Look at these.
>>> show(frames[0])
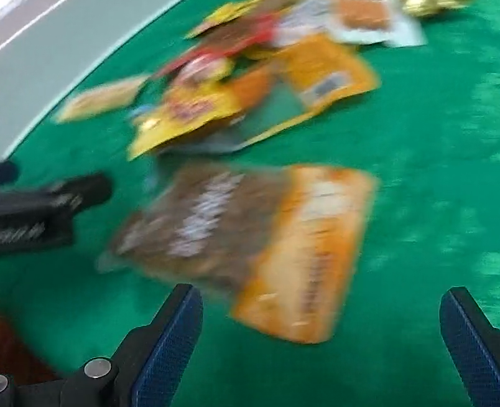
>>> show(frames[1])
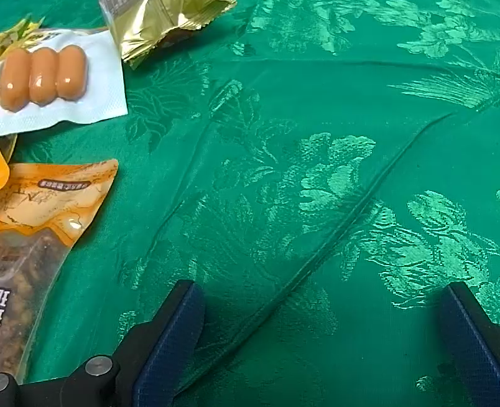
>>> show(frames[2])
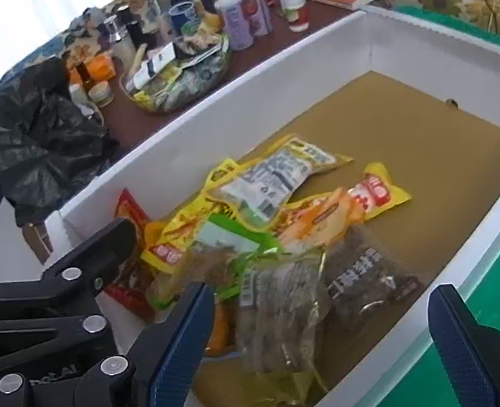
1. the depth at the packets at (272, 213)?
37.4 cm
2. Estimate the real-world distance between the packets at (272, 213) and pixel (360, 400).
21.7 cm
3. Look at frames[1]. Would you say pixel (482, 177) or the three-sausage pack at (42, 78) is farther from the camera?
the three-sausage pack at (42, 78)
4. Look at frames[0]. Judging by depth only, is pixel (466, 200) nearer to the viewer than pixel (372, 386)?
no
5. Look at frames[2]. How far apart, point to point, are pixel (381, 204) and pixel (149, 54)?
65.4 cm
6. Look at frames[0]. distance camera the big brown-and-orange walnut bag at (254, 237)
18.3 cm
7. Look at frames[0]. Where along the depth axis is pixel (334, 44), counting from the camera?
27.3 cm
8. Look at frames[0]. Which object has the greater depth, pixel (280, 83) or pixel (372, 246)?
pixel (280, 83)
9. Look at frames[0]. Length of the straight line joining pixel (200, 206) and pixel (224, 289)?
4.8 cm
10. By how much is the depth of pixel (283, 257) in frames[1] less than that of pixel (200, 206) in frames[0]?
7.1 cm
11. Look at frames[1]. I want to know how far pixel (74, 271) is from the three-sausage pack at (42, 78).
10.6 cm
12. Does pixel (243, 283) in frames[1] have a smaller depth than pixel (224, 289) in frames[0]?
yes
